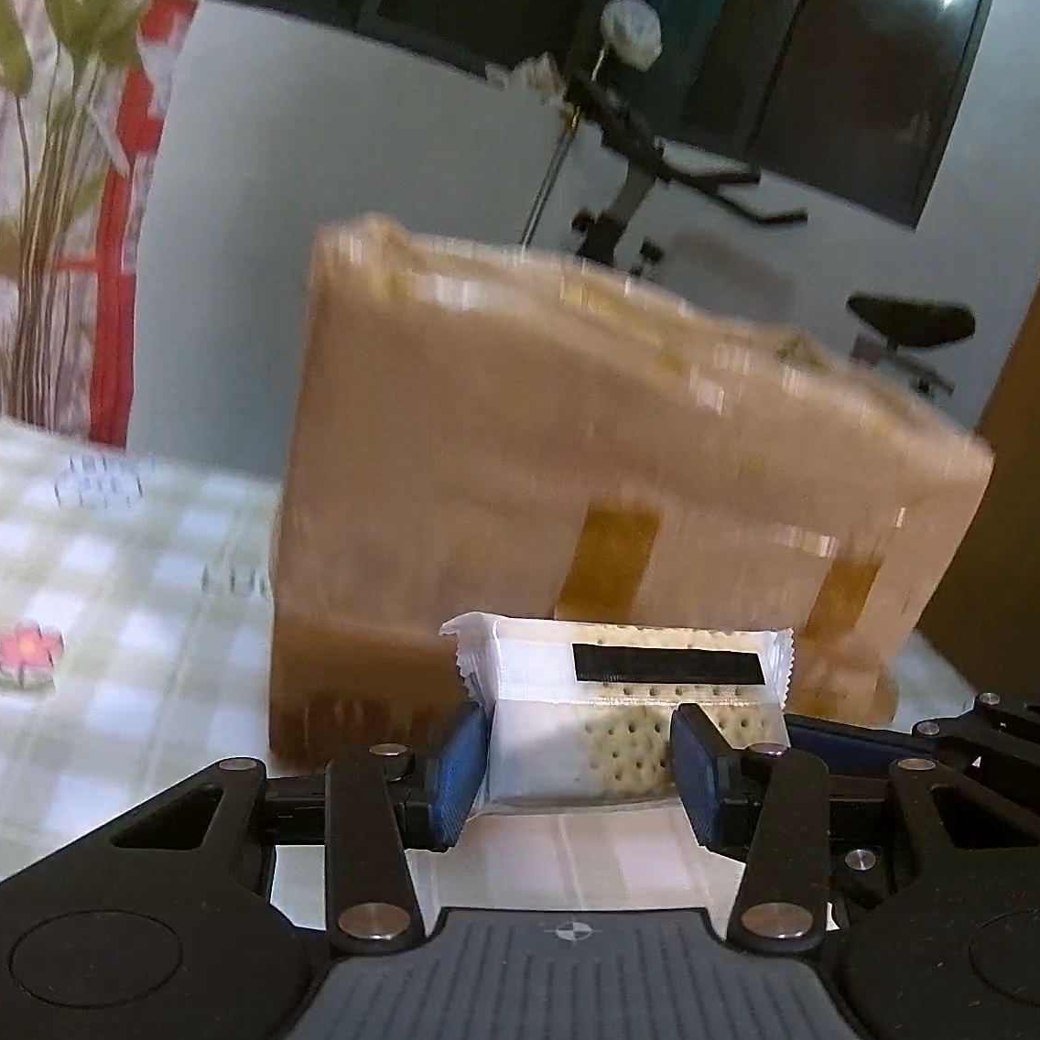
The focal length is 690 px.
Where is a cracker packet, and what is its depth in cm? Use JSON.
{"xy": [619, 703], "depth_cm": 14.9}
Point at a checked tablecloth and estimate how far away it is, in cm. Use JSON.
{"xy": [86, 636], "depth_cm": 29.5}
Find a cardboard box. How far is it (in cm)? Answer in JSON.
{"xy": [615, 506], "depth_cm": 23.8}
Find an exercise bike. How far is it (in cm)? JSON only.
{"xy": [662, 178], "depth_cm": 104.9}
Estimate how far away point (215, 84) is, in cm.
77.9
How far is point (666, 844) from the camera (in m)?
0.315
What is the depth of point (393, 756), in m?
0.102
